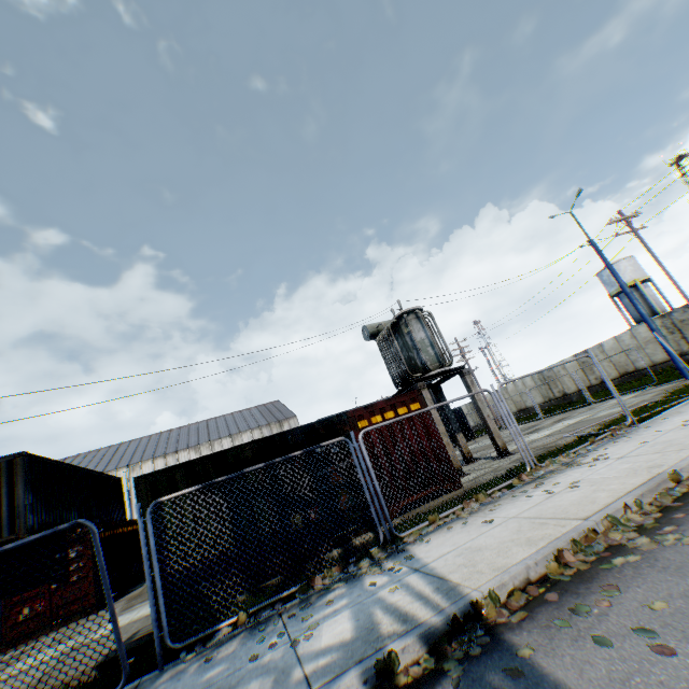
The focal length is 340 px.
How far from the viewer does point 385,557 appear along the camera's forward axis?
18.8 ft

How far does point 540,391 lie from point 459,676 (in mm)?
35096

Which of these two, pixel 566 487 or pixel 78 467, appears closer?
pixel 566 487

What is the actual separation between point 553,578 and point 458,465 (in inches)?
329

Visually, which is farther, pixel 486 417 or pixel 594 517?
pixel 486 417

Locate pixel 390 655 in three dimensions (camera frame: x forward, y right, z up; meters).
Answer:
(3.14, 0.42, -2.83)

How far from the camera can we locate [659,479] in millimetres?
4852

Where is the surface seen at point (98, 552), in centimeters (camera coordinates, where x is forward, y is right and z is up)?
(427, -305, -258)

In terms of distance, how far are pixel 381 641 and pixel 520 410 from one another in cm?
3710

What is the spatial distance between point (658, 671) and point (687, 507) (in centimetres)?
293

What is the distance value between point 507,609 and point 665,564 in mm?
1528

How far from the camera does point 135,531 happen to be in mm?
18938

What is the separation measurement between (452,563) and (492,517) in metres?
1.77

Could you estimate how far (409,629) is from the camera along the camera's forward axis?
3.40 meters

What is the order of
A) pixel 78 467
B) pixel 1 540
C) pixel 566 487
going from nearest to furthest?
pixel 566 487 < pixel 1 540 < pixel 78 467

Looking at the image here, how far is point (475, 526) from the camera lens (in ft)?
19.1

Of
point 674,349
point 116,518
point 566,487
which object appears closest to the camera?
point 566,487

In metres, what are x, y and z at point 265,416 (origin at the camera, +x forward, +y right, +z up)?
(56.75, -13.03, -11.79)

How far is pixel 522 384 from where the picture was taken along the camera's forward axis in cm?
3475

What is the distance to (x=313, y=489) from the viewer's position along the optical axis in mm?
8641

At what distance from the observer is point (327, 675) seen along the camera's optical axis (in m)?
3.14

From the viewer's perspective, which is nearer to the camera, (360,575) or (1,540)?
(360,575)

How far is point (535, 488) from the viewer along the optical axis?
6.50m
